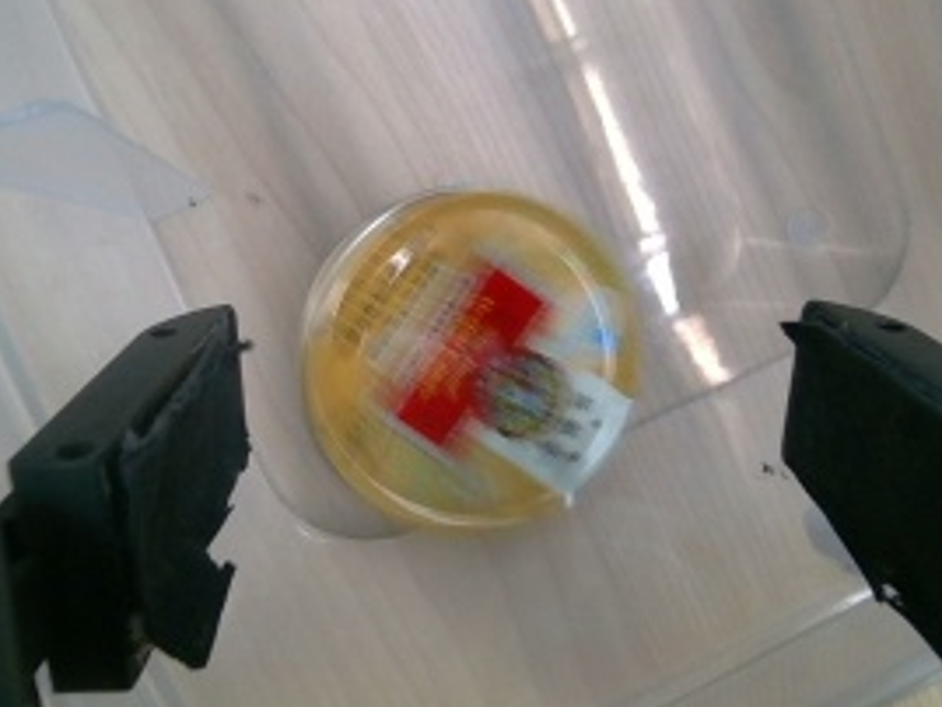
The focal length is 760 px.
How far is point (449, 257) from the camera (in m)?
0.166
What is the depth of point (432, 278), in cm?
16.5
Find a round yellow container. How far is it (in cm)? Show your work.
Position in the image: (471, 320)
Endpoints: (469, 194), (469, 526)
Span in the image = 526 − 194 = 332 px
Real span ≈ 7.3 cm
Distance = focal length × real span / span in the image = 760 × 7.3 / 332 = 16.7 cm
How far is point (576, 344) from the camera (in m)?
0.170
